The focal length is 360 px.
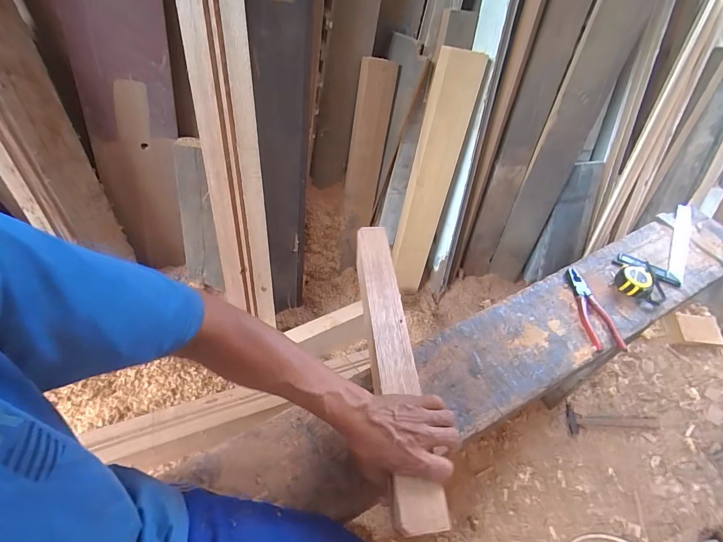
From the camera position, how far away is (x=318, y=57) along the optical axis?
769 mm

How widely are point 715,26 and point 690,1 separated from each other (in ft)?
0.35

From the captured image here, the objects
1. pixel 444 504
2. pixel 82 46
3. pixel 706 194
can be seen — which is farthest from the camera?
pixel 706 194

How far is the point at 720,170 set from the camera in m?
1.19

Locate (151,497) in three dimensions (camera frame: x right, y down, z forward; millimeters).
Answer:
(-228, 246, 386)

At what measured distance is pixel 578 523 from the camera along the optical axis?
1010 mm

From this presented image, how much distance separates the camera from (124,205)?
0.78m

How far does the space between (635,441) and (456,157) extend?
1.06 m

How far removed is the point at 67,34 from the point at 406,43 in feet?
2.15

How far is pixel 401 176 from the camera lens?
1.07 metres

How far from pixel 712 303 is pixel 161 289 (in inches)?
69.72

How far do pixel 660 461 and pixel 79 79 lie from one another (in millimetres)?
1749

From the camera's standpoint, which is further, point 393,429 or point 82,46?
point 82,46

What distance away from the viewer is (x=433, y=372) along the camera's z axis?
633 mm

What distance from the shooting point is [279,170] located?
757 mm

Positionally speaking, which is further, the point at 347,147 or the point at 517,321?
the point at 347,147

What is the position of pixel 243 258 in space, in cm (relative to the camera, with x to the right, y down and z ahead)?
(-26.0, -2.8, 78.1)

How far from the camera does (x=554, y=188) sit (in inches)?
45.86

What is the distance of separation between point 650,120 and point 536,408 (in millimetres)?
1005

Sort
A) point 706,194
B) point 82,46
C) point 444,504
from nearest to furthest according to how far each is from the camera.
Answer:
point 444,504
point 82,46
point 706,194

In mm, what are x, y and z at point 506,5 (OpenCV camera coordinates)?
(377, -694, 927)

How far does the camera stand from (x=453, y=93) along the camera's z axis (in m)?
0.98
